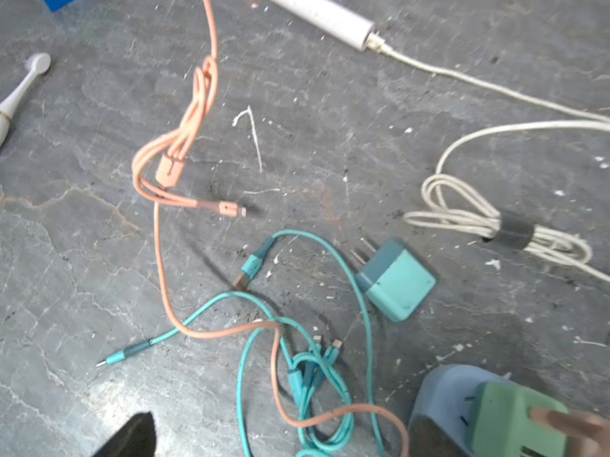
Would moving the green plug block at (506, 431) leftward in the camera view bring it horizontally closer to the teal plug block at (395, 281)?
yes
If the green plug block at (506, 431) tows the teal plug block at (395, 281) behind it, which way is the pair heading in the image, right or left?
right
